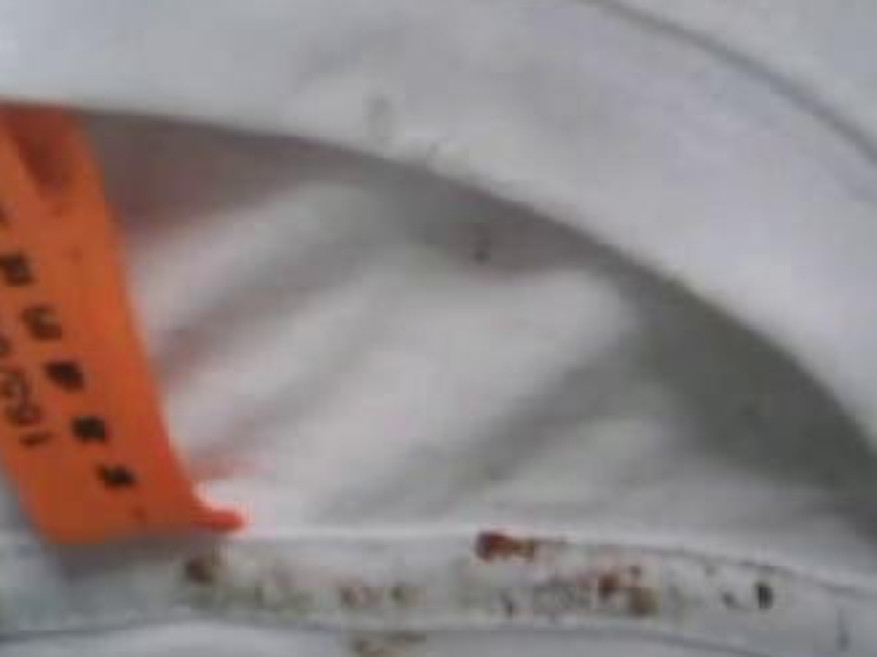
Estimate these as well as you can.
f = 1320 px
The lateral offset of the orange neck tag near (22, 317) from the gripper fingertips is 4 cm to the left.
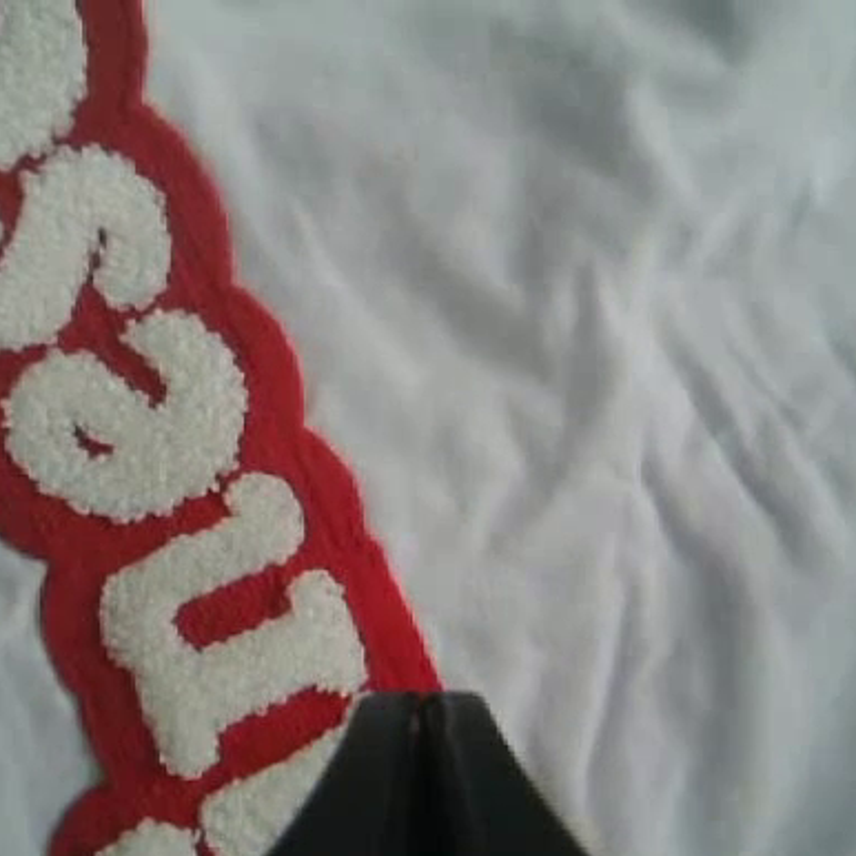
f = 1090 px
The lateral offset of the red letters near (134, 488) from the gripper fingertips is 6 cm to the left.
